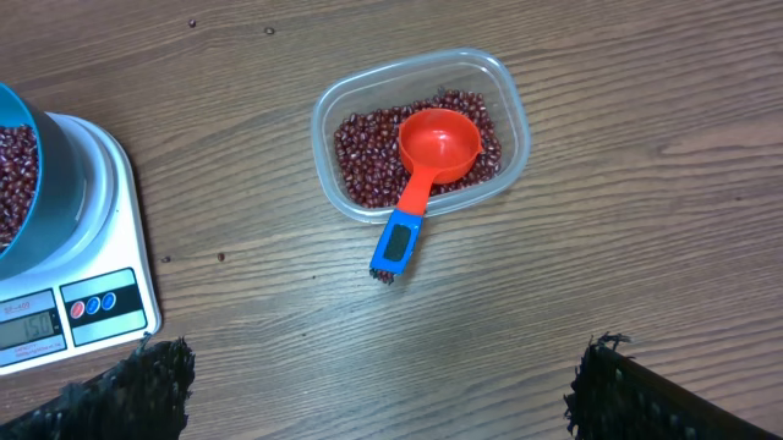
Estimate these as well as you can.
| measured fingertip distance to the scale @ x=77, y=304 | 37cm |
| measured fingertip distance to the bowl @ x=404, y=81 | 27cm |
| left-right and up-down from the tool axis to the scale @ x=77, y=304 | left by 27cm; down by 14cm |
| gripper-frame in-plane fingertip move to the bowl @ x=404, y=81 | right by 1cm; up by 4cm |
